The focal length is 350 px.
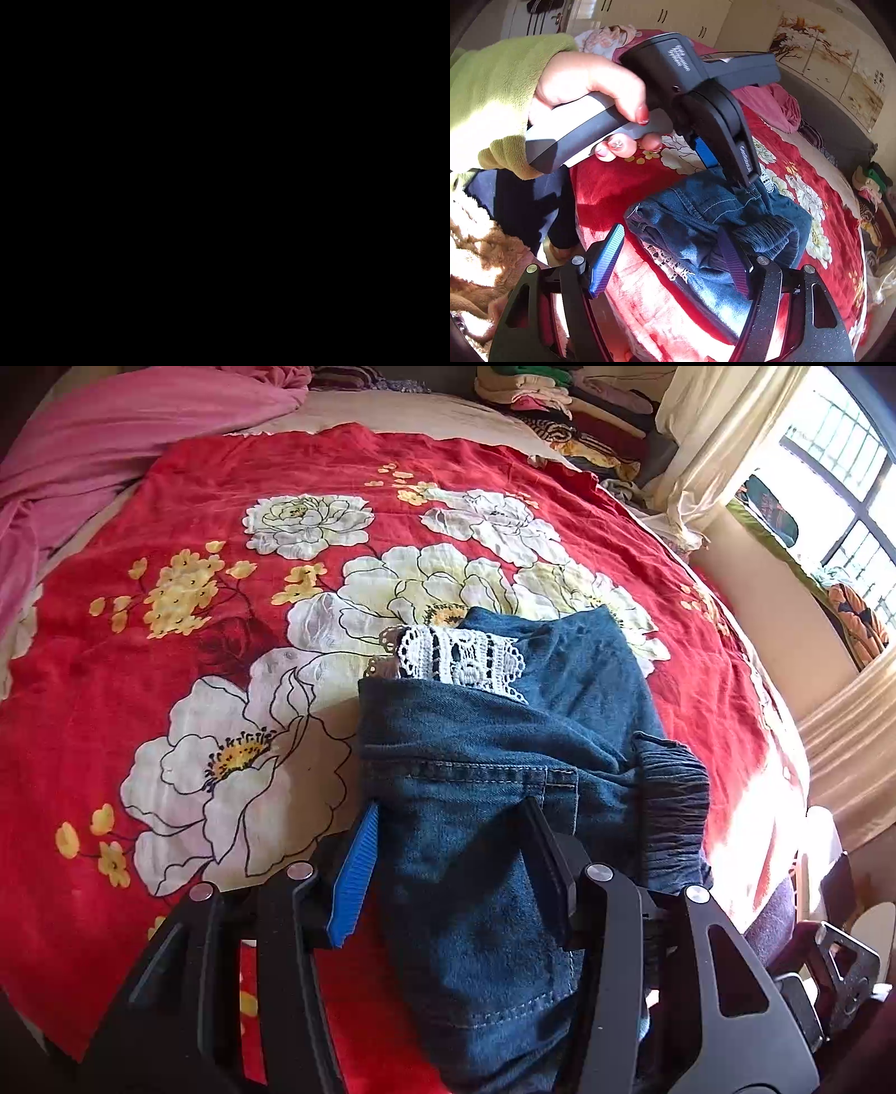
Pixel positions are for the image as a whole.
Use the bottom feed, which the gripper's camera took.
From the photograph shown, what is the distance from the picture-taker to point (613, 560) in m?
0.353

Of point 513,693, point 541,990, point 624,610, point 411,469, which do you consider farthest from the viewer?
point 411,469

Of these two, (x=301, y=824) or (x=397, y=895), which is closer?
(x=397, y=895)

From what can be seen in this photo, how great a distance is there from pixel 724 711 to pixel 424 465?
0.456 meters

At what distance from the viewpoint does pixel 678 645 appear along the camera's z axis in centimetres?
28.1

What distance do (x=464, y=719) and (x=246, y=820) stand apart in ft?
0.325

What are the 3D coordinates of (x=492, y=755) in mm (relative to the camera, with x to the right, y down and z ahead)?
(15, 11, 115)

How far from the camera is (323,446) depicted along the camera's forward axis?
1.143 feet

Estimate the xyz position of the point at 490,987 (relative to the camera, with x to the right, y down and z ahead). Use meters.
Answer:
(0.014, 0.087, 0.088)

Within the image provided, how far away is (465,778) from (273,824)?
82 millimetres

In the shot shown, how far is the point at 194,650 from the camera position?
159 millimetres

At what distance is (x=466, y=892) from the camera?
101 mm

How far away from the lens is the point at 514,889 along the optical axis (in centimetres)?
10.3

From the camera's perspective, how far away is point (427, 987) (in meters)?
0.089

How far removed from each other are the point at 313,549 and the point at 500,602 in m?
0.143

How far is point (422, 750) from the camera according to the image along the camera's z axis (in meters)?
0.111

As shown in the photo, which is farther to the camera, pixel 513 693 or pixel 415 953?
pixel 513 693

